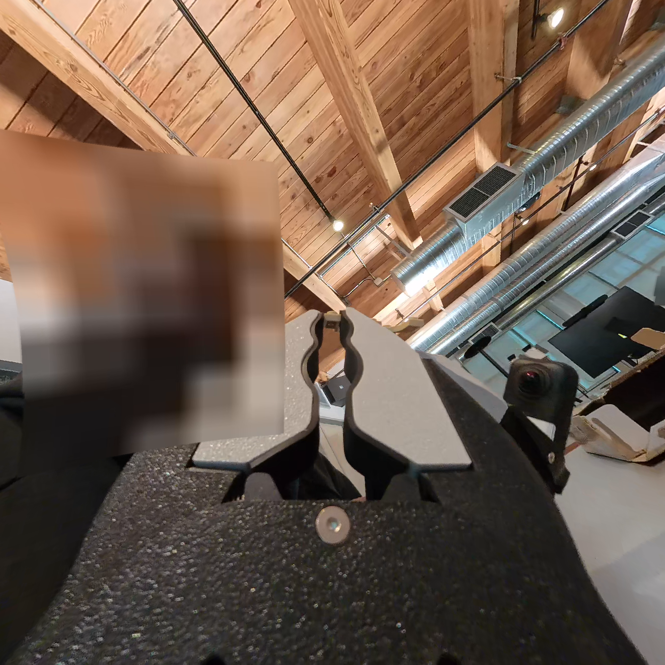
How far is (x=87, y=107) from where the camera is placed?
1.660 metres

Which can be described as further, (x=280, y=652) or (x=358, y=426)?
(x=358, y=426)

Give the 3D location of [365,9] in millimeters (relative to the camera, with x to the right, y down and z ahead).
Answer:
(231, -2232, 1930)

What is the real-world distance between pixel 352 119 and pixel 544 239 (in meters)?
4.008

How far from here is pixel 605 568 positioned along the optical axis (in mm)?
206

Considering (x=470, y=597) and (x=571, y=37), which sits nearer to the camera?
(x=470, y=597)

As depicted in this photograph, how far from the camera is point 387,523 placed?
0.164 feet

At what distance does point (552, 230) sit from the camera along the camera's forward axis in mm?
4479

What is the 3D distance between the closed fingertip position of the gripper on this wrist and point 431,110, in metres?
3.404

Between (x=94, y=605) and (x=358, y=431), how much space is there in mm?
53

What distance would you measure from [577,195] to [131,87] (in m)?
6.448

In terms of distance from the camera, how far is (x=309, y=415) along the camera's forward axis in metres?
0.075

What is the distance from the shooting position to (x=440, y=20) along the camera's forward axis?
85.91 inches

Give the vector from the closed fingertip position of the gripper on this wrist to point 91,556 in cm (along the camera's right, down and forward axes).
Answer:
(-4.1, 4.9, -9.6)

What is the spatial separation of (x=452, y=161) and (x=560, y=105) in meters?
1.576

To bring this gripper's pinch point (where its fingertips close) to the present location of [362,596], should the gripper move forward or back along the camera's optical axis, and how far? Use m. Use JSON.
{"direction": "back", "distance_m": 0.102}

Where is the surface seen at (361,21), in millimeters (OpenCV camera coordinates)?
(203, -2187, 1963)

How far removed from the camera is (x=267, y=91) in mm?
1996

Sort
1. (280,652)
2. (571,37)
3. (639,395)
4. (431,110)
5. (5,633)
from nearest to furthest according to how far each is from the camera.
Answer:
(280,652), (5,633), (639,395), (431,110), (571,37)

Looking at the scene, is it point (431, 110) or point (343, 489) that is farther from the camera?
point (431, 110)

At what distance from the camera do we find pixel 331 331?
12.771 feet

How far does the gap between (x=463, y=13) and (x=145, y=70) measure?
7.983ft

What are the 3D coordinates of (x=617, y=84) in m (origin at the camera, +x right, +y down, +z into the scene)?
(2.622, -2.278, 2.565)

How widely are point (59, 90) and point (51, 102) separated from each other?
8.0 cm

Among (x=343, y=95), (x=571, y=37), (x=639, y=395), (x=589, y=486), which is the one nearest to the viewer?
(x=589, y=486)

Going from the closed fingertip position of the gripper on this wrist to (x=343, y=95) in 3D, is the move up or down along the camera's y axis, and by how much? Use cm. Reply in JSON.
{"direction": "up", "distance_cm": 172.1}

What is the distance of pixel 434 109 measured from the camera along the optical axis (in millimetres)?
2668
